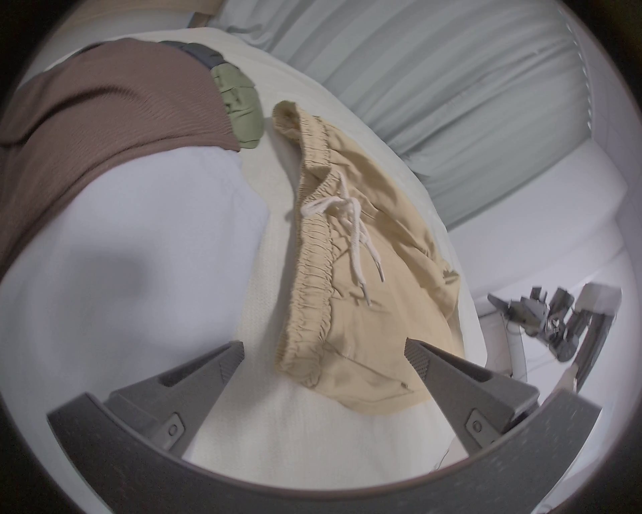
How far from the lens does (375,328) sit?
141mm

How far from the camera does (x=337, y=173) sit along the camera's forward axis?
15.4 centimetres

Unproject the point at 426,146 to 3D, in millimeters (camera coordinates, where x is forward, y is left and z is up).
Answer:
(1053, -799, 842)

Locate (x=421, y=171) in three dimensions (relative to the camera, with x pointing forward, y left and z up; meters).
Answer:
(1.228, -0.832, 0.716)

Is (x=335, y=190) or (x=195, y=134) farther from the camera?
(x=335, y=190)

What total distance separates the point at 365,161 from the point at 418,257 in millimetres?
168

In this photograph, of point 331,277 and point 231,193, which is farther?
point 331,277

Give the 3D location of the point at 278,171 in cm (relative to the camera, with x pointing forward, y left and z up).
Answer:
(17.0, 4.6, 9.1)

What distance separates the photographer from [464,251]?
1.682 metres

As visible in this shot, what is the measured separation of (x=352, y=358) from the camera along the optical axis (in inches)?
4.36

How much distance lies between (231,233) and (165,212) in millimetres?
39

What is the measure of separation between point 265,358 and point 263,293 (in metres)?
0.042

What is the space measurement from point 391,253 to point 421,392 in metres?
0.187

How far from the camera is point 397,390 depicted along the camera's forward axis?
0.417 ft

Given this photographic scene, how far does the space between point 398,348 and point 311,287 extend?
0.116m

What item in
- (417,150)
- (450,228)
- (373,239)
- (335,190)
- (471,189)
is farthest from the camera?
(450,228)

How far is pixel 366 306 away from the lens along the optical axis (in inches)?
5.67

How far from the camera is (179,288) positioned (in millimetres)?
61

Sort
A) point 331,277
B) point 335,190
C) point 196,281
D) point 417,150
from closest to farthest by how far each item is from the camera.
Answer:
1. point 196,281
2. point 331,277
3. point 335,190
4. point 417,150

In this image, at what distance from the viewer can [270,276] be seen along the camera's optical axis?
0.392 feet

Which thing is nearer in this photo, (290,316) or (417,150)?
(290,316)

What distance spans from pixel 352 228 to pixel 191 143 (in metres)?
0.138

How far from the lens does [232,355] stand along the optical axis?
0.074 m
